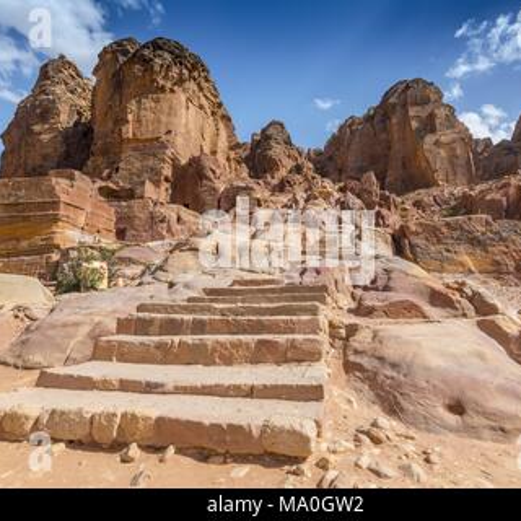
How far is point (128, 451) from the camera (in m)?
2.270
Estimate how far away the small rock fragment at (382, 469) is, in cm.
203.5
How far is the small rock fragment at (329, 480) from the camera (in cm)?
195.7
